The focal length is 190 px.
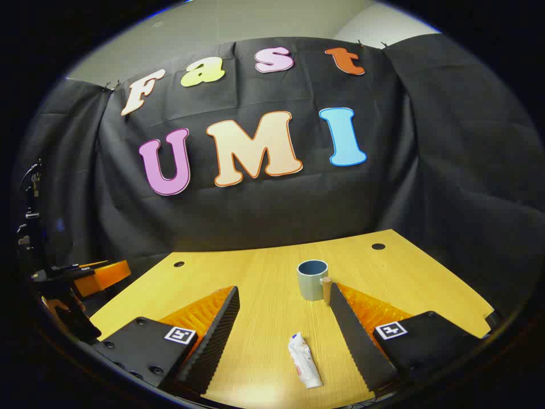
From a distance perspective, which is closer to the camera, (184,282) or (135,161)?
(184,282)

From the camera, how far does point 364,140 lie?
699 mm

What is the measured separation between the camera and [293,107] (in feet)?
2.270

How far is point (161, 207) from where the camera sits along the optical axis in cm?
69.0

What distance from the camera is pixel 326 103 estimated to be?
2.243ft

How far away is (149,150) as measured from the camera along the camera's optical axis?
0.636 metres

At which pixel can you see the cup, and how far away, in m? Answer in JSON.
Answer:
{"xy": [313, 279], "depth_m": 0.379}

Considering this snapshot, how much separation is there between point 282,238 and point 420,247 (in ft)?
2.599

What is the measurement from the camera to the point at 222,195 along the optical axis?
0.750 metres

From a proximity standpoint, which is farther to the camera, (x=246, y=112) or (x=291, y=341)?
(x=246, y=112)

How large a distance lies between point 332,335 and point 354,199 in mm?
638

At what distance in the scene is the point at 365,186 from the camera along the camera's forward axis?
73.5cm

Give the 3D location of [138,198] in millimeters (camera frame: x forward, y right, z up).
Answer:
(643, -594, 35)

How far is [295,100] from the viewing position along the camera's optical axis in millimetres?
686

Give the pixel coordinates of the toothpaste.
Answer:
[305, 359]

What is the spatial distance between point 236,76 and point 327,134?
56.2cm

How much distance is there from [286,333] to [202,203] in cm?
64.6

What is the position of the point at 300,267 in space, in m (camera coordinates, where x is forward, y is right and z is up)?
(0.428, 0.068, -0.179)

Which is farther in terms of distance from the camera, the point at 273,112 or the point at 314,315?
the point at 273,112
